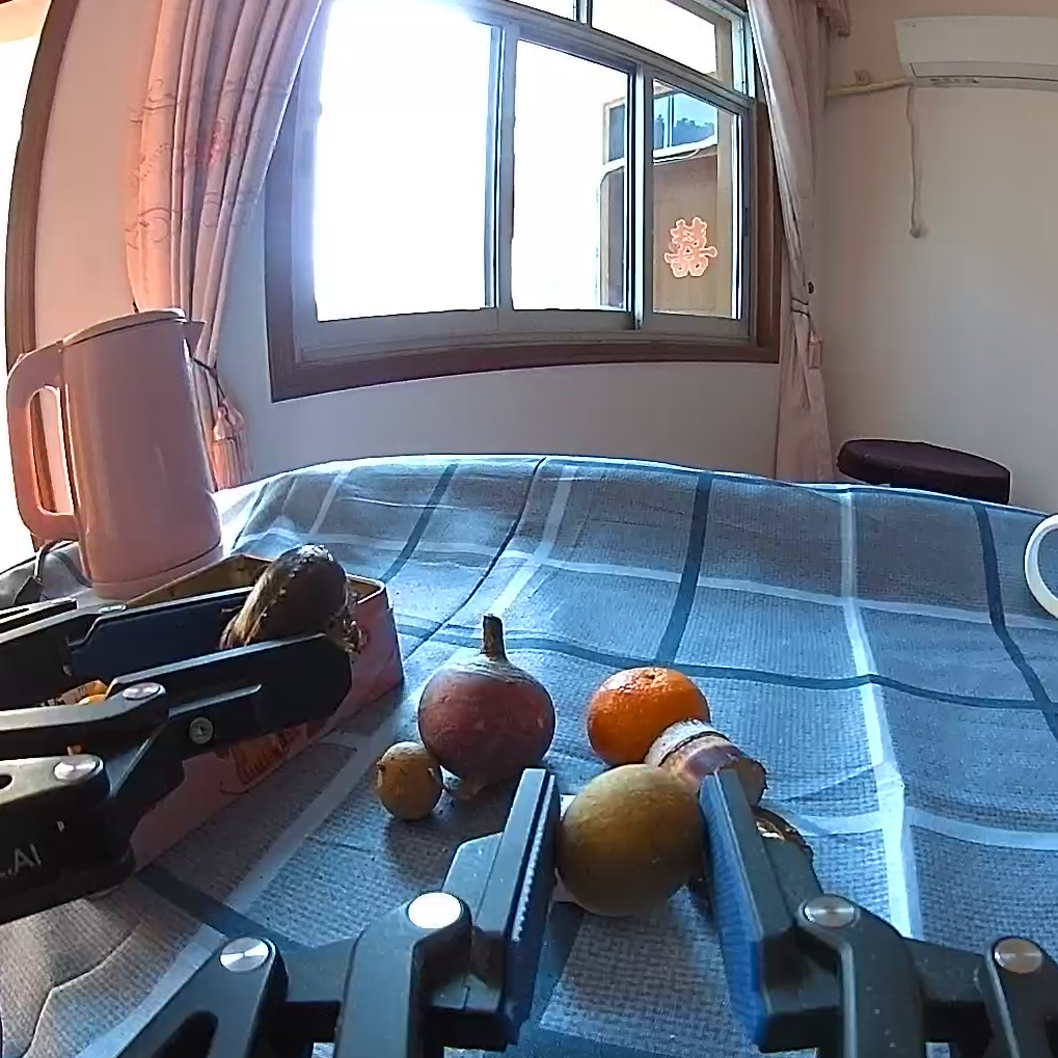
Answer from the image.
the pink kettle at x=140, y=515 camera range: 400 mm.
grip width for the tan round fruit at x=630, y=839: 28 mm.
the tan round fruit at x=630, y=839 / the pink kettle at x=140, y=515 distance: 506 mm.
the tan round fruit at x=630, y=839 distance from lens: 104 mm.
